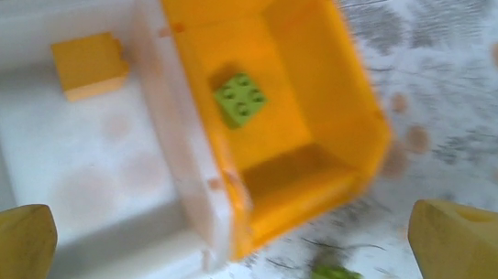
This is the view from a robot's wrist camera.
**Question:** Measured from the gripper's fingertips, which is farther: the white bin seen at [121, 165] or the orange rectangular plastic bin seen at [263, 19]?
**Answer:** The orange rectangular plastic bin.

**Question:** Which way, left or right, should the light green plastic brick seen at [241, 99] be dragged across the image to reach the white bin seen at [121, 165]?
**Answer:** Left.

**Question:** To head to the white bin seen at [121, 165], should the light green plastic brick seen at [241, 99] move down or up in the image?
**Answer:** Down.

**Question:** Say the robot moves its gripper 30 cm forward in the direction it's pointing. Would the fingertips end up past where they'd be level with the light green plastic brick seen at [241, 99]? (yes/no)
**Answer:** Yes.

